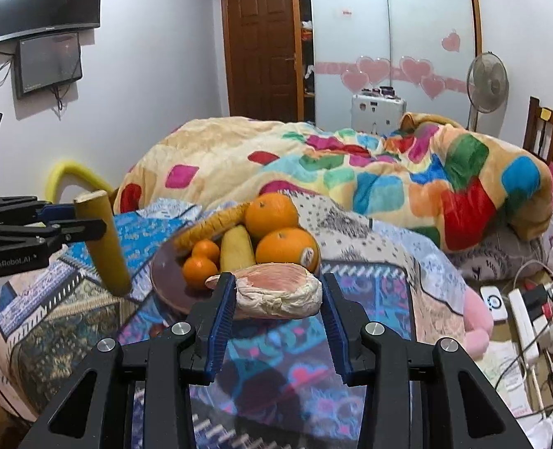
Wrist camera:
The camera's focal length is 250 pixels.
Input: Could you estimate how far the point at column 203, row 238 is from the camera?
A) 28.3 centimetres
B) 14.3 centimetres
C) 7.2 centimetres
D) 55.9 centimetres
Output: A) 28.3 centimetres
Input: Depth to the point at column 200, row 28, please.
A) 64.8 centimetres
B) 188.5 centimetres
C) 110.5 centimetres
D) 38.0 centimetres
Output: B) 188.5 centimetres
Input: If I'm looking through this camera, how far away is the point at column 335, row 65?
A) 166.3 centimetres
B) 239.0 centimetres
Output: A) 166.3 centimetres
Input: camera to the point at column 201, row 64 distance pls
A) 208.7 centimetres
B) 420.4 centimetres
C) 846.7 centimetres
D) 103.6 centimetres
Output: A) 208.7 centimetres
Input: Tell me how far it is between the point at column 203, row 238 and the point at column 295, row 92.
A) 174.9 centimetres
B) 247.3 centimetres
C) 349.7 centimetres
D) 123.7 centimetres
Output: B) 247.3 centimetres
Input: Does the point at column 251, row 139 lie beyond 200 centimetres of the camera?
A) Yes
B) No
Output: B) No
